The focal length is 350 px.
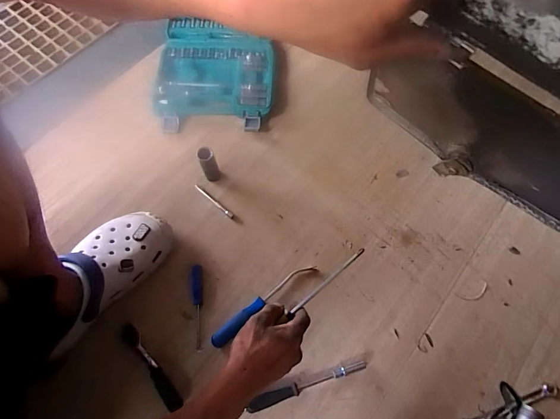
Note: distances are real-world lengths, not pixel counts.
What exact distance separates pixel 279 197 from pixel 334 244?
130 millimetres

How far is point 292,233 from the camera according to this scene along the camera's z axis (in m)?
0.612

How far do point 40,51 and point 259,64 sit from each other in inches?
19.79

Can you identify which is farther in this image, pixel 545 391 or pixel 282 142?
pixel 282 142

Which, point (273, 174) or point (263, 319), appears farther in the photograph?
point (273, 174)

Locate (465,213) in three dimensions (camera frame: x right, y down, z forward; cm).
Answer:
(32.7, 0.8, 61.4)

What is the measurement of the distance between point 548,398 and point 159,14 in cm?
67.6

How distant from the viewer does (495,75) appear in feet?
0.830

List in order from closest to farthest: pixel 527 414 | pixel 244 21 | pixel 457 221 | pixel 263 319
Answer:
1. pixel 244 21
2. pixel 263 319
3. pixel 527 414
4. pixel 457 221

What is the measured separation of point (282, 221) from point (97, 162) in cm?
37.5

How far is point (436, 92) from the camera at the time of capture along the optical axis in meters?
0.304

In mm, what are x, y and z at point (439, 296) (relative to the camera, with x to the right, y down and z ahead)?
(258, 141, 563)

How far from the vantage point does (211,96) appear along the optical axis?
27.79 inches

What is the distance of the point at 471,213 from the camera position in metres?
0.613

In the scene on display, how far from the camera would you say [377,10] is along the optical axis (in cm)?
21.1

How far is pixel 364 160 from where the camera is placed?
0.663 metres

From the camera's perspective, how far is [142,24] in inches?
31.29

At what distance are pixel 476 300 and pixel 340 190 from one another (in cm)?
28.5

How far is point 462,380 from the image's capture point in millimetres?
511

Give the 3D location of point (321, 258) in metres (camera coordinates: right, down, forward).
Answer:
(0.071, 0.083, 0.591)

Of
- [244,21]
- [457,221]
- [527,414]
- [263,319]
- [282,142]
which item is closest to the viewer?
[244,21]

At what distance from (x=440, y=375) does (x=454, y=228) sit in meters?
0.241

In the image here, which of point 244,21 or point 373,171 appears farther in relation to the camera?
point 373,171
